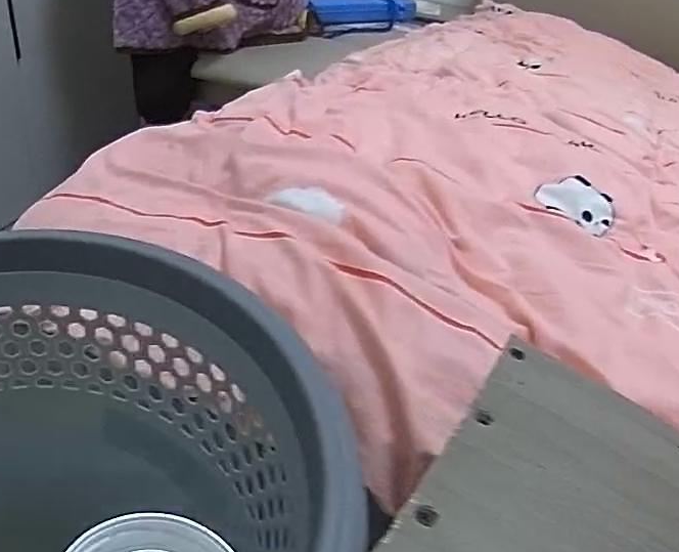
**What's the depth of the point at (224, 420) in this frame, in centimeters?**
Around 26.4cm

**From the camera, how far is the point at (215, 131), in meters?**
Around 0.632m

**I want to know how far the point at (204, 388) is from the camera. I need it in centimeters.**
Around 27.0cm

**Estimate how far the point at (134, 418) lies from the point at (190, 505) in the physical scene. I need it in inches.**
Around 2.2in

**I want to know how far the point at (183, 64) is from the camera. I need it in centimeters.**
Around 123.4cm

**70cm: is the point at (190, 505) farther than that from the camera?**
No

